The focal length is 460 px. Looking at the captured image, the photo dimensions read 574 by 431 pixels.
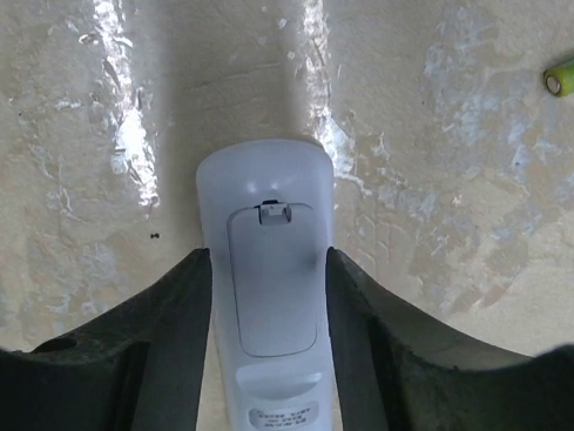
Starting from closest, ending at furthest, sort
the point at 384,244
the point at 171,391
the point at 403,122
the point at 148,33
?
1. the point at 171,391
2. the point at 148,33
3. the point at 403,122
4. the point at 384,244

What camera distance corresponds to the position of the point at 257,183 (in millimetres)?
141

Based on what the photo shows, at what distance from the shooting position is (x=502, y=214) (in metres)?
0.182

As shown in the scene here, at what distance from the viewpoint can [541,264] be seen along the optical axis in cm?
19.6

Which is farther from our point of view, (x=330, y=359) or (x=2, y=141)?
(x=330, y=359)

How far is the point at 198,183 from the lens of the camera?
0.150 metres

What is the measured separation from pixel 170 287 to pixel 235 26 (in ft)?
0.267

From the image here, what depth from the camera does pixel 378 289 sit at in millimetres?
107

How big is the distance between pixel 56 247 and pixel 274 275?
80mm

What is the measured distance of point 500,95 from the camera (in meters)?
0.160

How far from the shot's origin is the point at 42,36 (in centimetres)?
13.2

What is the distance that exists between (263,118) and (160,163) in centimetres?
3.8

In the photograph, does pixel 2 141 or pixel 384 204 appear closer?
pixel 2 141

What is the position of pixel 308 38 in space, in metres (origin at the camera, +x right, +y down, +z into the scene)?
(0.007, -0.055, 0.143)

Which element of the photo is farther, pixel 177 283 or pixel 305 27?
pixel 305 27

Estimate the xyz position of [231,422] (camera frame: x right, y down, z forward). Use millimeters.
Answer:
(-23, 87, 196)

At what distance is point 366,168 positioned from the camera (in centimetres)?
16.6

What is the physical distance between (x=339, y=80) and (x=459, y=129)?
0.048 metres

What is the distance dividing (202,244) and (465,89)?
0.352 feet

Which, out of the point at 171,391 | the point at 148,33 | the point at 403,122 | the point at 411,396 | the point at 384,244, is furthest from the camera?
the point at 384,244

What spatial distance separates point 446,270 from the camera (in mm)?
191

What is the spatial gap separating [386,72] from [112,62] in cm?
8.7

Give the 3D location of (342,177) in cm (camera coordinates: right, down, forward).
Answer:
(2.0, -1.3, 16.6)
